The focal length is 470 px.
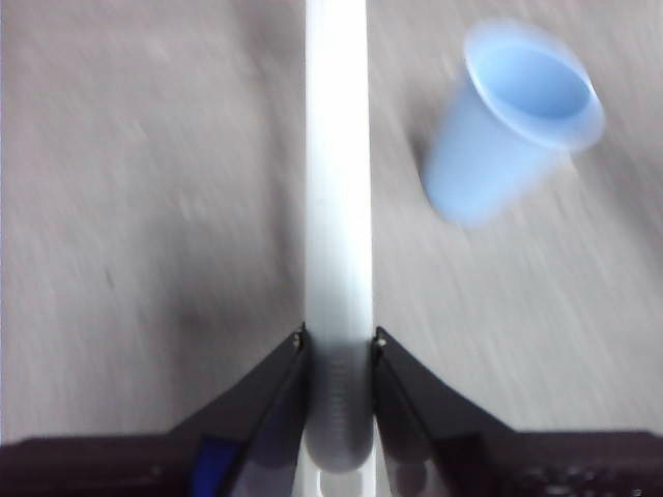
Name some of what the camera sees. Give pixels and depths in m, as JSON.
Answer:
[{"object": "cup brush", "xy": [338, 206], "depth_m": 0.116}]

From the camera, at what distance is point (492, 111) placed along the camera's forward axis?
26.1 centimetres

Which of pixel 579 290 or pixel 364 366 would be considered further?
pixel 579 290

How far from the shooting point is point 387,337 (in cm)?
12.4

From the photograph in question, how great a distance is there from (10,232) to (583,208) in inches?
16.28

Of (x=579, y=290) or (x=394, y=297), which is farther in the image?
(x=579, y=290)

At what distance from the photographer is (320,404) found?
11.7 cm

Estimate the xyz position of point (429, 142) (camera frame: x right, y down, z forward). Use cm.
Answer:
(7.5, -8.9, 39.2)

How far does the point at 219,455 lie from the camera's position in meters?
0.06

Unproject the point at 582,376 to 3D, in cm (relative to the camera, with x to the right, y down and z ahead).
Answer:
(16.2, 8.5, 31.6)

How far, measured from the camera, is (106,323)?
26.5 cm

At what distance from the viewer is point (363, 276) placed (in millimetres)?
117

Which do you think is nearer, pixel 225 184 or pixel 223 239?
pixel 223 239

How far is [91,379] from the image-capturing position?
0.820ft

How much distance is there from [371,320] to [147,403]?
181mm

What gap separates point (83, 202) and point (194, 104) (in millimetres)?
112

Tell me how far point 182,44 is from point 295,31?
0.10 metres

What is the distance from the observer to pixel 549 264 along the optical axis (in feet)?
1.17
